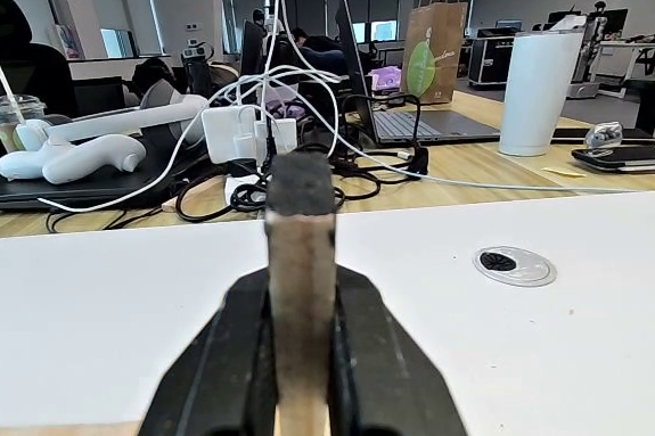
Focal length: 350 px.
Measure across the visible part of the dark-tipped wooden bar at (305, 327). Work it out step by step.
Actual size ≈ 1.2 cm
Edge pixels: (272, 327), (331, 328)
Size in the image = √((331 − 272)² + (328 − 327)²) = 59 px
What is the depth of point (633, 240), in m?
0.296
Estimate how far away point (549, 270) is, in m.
0.270
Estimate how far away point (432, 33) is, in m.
1.032
